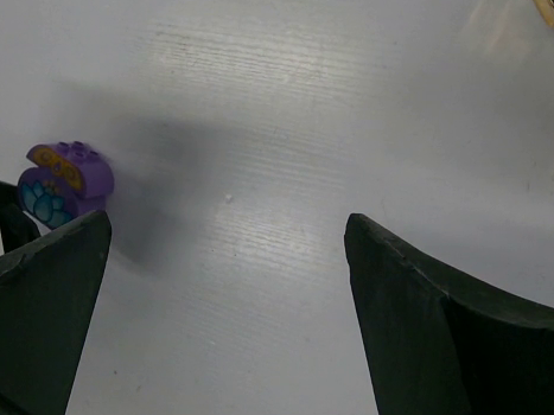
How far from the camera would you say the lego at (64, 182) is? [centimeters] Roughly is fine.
Somewhere near 34 cm.

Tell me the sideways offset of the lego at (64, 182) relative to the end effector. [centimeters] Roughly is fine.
Around 12 cm left.

